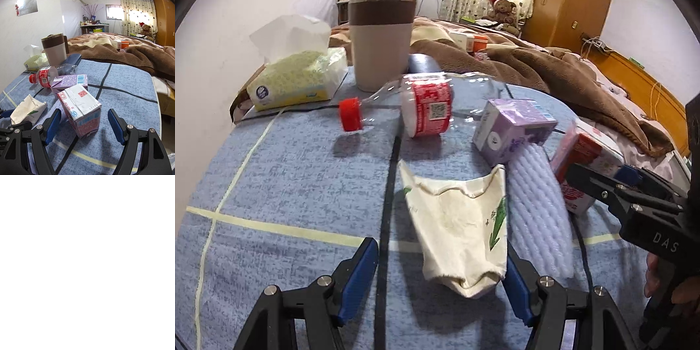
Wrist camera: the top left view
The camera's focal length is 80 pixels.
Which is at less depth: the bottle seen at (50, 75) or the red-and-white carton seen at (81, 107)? red-and-white carton
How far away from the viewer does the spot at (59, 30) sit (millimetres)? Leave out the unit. 1345
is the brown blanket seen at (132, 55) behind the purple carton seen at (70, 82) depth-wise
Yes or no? yes
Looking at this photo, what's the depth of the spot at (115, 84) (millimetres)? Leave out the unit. 206
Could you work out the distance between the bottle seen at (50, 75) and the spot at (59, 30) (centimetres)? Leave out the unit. 170.4
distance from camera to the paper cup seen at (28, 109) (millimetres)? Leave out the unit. 137
